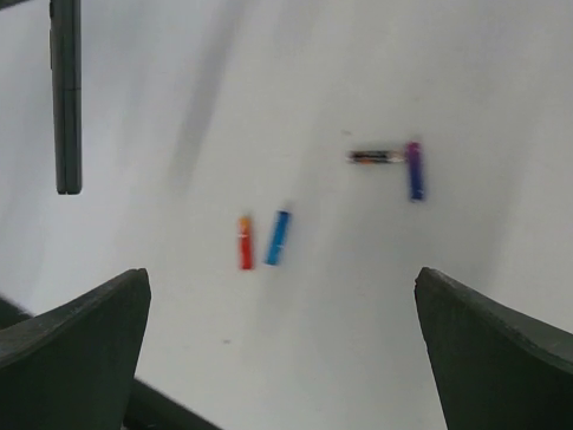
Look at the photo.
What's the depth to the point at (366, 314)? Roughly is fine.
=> Approx. 32 centimeters
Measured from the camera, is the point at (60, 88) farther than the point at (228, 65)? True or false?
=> False
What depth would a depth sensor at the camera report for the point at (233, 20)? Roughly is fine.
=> Approx. 44 centimeters
